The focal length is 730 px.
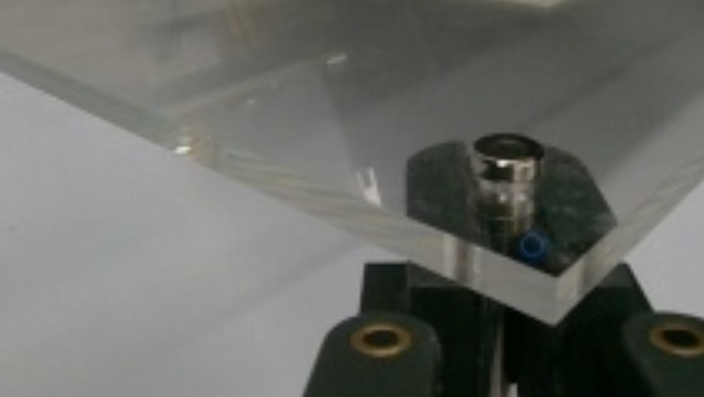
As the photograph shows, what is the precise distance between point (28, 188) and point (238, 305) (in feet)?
0.20

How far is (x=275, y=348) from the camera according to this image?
0.16 m

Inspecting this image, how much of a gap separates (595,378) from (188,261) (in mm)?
117

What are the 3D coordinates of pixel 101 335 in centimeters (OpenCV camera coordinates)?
(-5.1, 2.8, 15.5)

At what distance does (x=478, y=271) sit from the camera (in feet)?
0.24

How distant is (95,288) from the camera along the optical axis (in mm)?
163

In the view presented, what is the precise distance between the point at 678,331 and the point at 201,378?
0.348 ft

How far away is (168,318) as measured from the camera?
161 millimetres

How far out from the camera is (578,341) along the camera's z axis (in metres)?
0.08

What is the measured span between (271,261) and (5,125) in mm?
79

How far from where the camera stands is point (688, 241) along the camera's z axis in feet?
0.70

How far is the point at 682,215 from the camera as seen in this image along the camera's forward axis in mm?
222

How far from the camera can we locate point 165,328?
15.9 centimetres

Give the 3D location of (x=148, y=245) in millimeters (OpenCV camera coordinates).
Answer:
(-47, 11, 174)

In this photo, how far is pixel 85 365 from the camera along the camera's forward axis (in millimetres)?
150

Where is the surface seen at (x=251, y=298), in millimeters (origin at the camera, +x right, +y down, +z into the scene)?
(-22, 23, 169)
